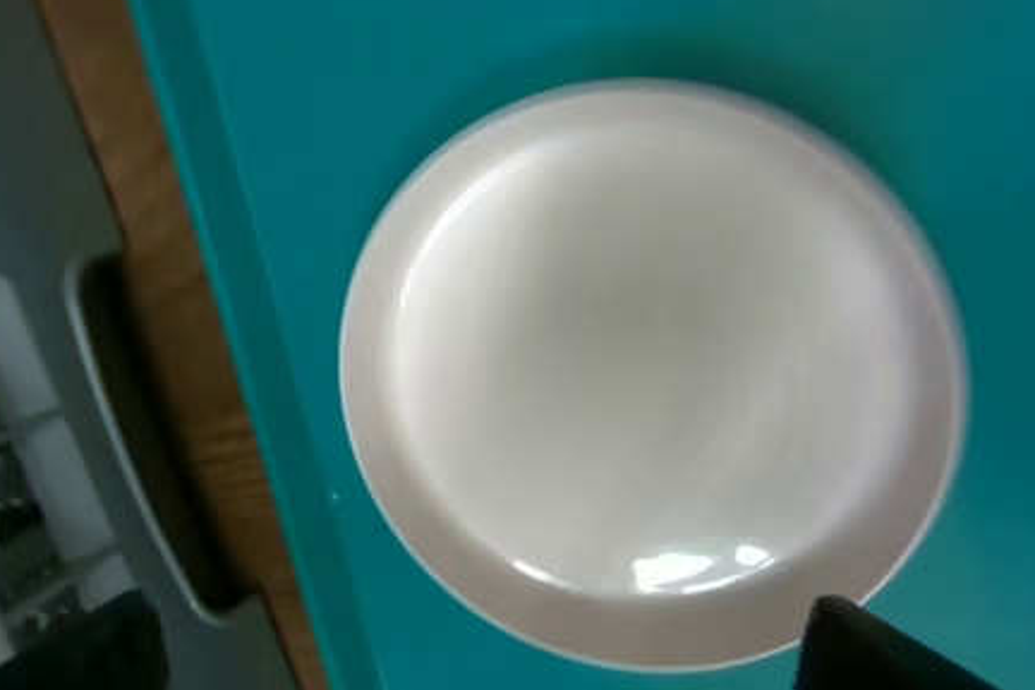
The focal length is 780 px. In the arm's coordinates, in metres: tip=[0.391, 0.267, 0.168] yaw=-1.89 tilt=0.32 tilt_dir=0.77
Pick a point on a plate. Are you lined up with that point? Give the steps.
Plate: pixel (655, 367)
Where the gripper would land: (630, 322)
Gap right in the picture: about 0.009 m
Gap up in the picture: about -0.014 m
Picture right, in the arm's axes = (cos(yaw), sin(yaw)) = (cos(-1.89), sin(-1.89)) = (-0.314, -0.949)
Picture up, in the arm's axes = (-sin(yaw), cos(yaw)) = (0.949, -0.314)
Move = gap right * picture right + gap up * picture up = 0.009 * (-0.314, -0.949) + (-0.014) * (0.949, -0.314) = (-0.016, -0.004) m
Target = tip + move = (0.391, 0.267) + (-0.016, -0.004) = (0.375, 0.263) m
Distance to move = sqrt((-0.016)^2 + (-0.004)^2) = 0.016 m
Lined up (within 0.02 m)? 0.016 < 0.02, so yes
